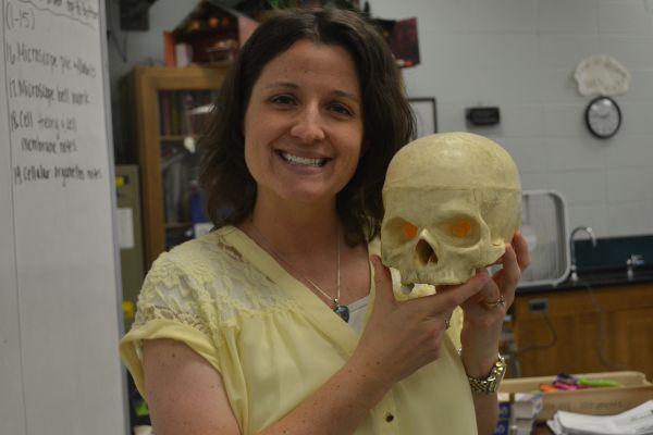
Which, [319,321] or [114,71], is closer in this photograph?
[319,321]

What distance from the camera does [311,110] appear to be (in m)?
1.25

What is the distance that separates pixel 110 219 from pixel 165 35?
9.58 ft

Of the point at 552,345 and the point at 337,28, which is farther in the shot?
the point at 552,345

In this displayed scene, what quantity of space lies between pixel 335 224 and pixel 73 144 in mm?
609

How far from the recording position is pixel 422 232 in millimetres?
1238

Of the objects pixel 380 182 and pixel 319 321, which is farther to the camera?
pixel 380 182

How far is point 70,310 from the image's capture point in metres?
1.58

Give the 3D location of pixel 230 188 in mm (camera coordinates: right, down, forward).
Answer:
(-180, -54, 1454)

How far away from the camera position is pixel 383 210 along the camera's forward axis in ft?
4.90

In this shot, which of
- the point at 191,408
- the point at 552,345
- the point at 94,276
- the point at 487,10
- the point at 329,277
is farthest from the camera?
the point at 487,10

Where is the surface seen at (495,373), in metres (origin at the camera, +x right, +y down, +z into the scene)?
(0.29, 0.27, 1.36)

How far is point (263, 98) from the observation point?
1.30 metres

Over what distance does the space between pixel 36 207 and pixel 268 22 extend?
542 millimetres

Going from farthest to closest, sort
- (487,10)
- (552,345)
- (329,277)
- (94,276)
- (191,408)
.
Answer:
1. (487,10)
2. (552,345)
3. (94,276)
4. (329,277)
5. (191,408)

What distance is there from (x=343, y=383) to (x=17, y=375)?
58 centimetres

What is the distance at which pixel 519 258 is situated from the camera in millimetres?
1290

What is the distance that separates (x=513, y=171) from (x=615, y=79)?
14.5 feet

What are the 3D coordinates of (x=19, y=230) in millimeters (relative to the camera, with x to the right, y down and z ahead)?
(-529, 22, 1343)

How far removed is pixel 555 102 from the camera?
205 inches

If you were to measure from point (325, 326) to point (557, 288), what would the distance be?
340cm

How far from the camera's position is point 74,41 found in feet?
5.54

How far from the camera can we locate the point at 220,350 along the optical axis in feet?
3.89
